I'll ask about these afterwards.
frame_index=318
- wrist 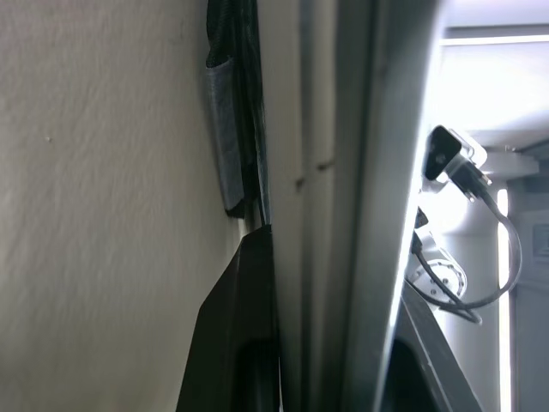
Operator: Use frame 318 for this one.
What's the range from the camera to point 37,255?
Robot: 2.7 inches
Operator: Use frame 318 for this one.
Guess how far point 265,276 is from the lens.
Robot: 2.6 inches
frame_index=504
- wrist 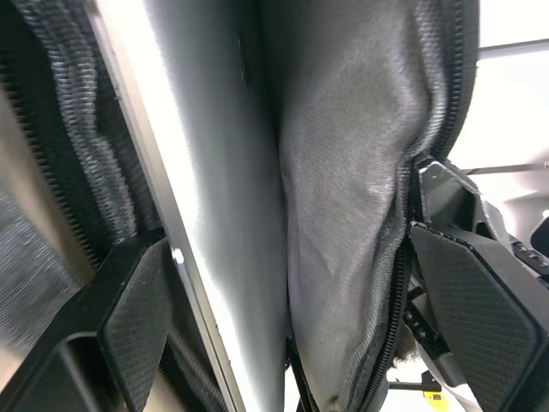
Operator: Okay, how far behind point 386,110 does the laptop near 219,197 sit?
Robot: 0.8 inches
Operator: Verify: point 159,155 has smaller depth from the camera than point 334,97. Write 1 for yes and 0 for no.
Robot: 1
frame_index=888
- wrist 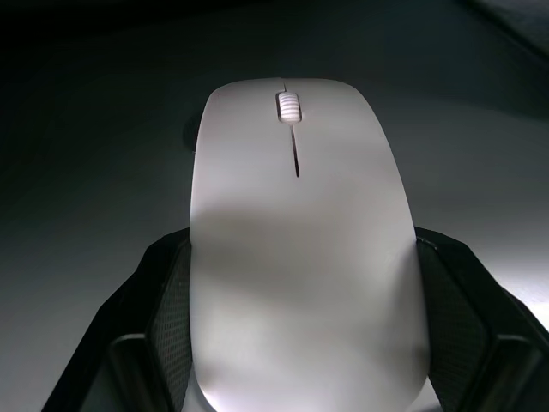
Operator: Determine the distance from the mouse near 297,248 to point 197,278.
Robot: 1.0 inches
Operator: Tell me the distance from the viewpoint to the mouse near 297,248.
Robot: 3.2 inches
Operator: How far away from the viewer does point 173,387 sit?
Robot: 2.6 inches
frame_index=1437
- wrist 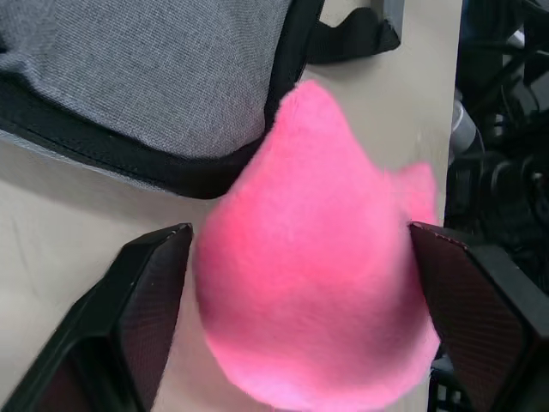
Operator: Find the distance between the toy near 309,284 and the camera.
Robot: 3.2 inches
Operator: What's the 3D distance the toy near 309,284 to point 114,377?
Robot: 1.8 inches
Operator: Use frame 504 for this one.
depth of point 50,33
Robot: 2.5 inches
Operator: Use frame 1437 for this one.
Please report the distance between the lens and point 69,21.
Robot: 3.4 inches
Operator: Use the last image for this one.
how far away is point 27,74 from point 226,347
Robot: 3.4 inches
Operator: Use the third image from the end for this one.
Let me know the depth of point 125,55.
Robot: 2.4 inches
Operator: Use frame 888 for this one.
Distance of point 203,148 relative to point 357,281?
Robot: 2.2 inches
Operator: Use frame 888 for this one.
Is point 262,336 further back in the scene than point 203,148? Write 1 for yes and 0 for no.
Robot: 0
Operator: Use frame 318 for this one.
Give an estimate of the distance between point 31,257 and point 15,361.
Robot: 0.8 inches
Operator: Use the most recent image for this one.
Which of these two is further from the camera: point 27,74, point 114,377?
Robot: Point 27,74
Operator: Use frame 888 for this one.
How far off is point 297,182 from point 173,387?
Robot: 2.1 inches
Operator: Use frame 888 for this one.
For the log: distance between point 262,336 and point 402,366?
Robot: 1.3 inches
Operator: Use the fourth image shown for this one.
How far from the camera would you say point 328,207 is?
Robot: 3.4 inches
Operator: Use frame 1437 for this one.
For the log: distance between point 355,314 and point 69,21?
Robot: 4.2 inches
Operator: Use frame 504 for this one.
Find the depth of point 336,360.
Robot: 5.5 inches
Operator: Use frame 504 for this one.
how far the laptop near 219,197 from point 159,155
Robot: 1.3 inches
